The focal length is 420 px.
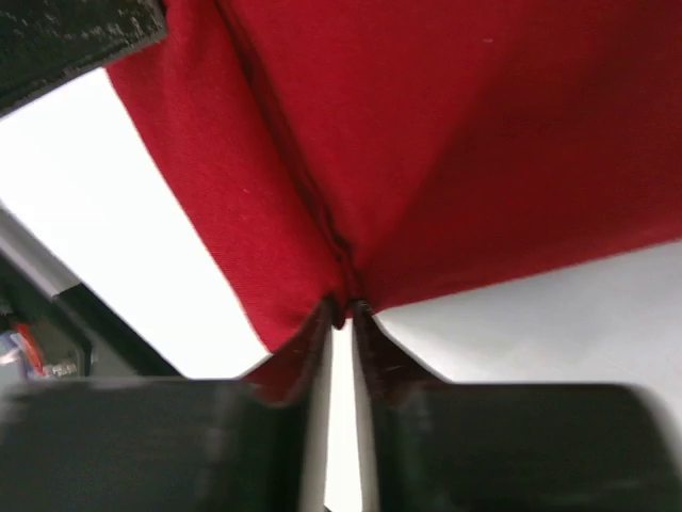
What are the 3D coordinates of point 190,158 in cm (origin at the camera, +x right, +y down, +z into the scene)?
(-5.8, -3.7, 15.4)

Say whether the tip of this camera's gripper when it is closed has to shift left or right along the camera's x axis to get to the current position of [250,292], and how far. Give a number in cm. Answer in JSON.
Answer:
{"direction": "left", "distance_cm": 3.9}

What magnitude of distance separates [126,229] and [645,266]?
218 millimetres

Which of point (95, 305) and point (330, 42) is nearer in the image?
point (330, 42)

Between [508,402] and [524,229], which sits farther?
[524,229]

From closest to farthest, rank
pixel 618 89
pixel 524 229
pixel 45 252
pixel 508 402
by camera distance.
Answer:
1. pixel 508 402
2. pixel 618 89
3. pixel 524 229
4. pixel 45 252

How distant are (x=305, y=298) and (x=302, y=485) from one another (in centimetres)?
9.0

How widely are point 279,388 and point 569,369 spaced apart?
0.096 meters

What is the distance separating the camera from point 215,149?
146 mm

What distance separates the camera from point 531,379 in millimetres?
133

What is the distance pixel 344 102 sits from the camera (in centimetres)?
12.3

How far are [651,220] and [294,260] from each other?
10.6 centimetres

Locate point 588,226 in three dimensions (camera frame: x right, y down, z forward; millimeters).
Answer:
(62, -8, 105)

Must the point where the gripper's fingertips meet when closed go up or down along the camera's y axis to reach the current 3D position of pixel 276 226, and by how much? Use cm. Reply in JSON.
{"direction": "up", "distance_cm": 2.8}

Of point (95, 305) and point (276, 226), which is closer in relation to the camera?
point (276, 226)

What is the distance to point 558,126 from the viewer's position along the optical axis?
0.325ft

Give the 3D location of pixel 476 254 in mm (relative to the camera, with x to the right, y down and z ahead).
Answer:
(39, -1, 123)

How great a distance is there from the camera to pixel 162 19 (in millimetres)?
125

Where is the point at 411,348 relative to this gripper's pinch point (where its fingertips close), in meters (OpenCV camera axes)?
(0.025, 0.016, 0.003)

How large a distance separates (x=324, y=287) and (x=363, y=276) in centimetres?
1.6

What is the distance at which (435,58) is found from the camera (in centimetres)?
10.5

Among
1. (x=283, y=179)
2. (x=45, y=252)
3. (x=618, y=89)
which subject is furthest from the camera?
(x=45, y=252)

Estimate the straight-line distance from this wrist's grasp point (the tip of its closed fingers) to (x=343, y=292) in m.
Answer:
0.005

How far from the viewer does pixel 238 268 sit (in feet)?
0.560

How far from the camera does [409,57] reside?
10.8cm

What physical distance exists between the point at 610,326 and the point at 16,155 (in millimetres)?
303

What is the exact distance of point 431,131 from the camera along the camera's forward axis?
0.115m
